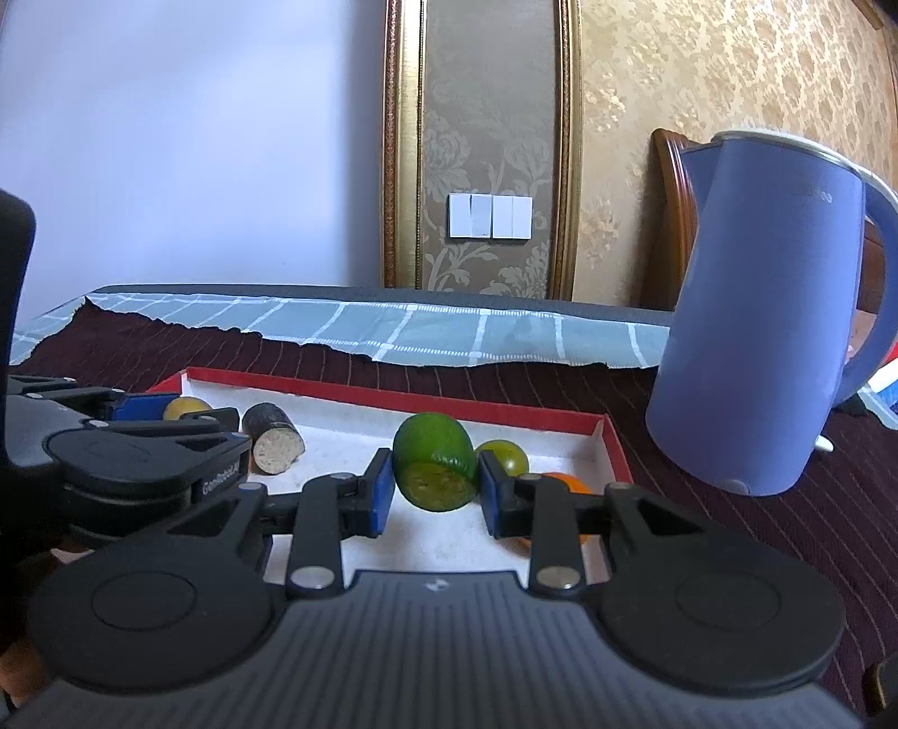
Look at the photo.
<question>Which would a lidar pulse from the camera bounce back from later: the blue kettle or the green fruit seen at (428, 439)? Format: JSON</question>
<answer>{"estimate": "the blue kettle"}</answer>
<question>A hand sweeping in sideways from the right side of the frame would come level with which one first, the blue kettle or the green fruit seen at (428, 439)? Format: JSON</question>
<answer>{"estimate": "the blue kettle"}</answer>
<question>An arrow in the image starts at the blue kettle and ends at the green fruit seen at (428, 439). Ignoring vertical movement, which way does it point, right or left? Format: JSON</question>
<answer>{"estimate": "left"}</answer>
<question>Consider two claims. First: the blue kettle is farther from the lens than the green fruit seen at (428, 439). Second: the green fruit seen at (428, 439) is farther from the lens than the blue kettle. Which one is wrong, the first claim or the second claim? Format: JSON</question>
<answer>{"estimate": "the second claim"}</answer>
